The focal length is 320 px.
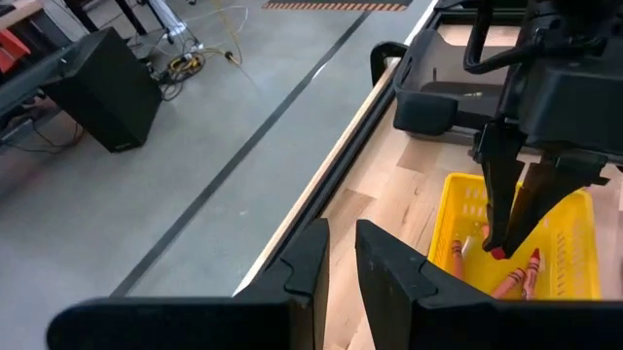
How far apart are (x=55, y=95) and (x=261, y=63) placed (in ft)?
4.222

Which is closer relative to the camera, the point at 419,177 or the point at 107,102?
the point at 419,177

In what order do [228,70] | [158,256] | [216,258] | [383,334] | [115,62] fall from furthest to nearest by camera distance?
[228,70]
[115,62]
[158,256]
[216,258]
[383,334]

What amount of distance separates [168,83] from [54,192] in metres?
1.129

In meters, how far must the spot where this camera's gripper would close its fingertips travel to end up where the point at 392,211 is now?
0.268

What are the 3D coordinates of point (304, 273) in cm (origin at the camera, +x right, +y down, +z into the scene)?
(-0.2, 2.0, 6.7)

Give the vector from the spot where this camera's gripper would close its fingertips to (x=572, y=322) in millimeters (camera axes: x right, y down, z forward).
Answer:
(19, -3, -74)

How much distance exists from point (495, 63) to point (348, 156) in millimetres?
228

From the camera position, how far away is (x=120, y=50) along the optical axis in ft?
6.800

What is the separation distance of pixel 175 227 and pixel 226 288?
0.482m

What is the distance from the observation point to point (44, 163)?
2.304 meters

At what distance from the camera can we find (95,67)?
5.969ft

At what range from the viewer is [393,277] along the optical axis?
0.226ft

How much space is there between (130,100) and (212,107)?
52.2 cm

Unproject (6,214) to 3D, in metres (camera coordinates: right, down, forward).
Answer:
(-2.009, 0.238, 2.038)

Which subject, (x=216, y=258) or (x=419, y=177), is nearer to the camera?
(x=419, y=177)

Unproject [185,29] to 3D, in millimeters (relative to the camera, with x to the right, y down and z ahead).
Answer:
(-1263, -1456, 3069)

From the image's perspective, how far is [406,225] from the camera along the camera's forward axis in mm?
349

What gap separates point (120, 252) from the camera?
1.579 m

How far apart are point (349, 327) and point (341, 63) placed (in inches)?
79.32

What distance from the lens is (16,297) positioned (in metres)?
1.573

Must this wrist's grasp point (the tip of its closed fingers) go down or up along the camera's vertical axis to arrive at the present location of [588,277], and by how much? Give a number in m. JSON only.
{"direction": "down", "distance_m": 0.054}

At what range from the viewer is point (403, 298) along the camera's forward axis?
64mm

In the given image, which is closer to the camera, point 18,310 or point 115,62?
point 18,310

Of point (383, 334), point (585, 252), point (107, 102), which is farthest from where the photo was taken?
point (107, 102)

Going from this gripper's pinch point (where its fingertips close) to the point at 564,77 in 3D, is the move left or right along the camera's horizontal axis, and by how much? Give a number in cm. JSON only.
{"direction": "right", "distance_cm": 10.3}

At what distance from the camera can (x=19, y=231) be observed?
1.891m
